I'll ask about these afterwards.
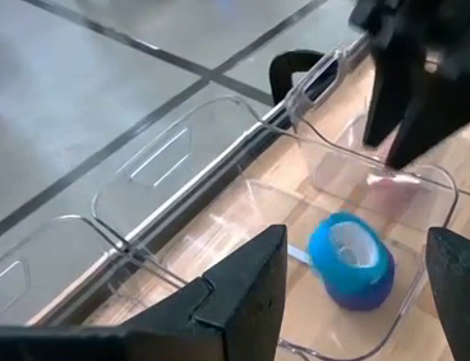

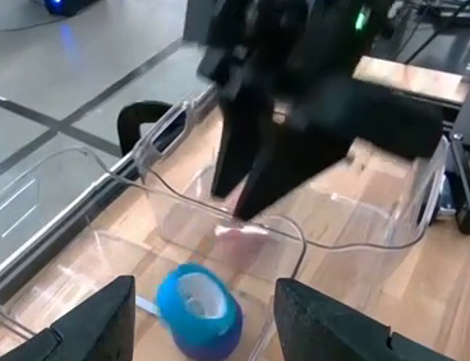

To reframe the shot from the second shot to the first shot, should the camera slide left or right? left
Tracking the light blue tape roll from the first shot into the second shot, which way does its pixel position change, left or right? left
